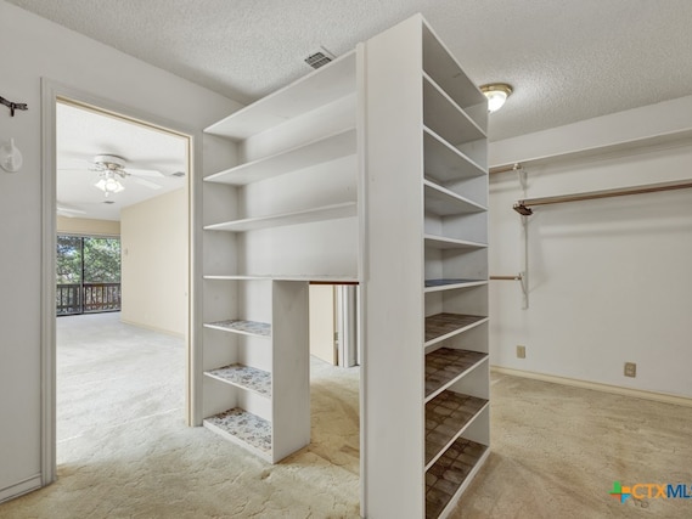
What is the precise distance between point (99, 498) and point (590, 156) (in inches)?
173

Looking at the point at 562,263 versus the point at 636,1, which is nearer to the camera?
the point at 636,1

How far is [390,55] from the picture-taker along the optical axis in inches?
58.2

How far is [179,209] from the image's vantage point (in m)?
5.67

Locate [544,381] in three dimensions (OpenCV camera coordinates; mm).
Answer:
(1965, 1212, 3446)

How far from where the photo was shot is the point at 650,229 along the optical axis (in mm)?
3006

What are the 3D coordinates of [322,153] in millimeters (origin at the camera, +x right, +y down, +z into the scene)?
(-144, -636, 2007)

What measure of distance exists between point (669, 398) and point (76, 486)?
4.29 meters

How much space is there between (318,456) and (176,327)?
450 centimetres

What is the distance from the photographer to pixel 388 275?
1.48m

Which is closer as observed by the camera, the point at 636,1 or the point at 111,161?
the point at 636,1

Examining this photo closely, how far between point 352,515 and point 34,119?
2.60 metres

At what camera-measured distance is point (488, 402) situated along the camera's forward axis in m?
2.09

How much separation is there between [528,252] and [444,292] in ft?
5.65

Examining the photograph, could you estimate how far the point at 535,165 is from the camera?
347cm

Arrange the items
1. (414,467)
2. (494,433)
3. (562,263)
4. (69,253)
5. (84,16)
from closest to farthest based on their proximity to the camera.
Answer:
(414,467), (84,16), (494,433), (562,263), (69,253)

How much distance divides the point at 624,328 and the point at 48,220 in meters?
4.41

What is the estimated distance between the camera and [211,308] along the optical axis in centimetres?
252

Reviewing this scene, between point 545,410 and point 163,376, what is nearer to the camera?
point 545,410

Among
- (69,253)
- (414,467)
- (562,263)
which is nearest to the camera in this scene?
(414,467)

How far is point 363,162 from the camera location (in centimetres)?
154

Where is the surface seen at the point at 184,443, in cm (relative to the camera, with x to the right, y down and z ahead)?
(-108, 122, 218)

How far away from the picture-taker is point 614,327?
3.15m
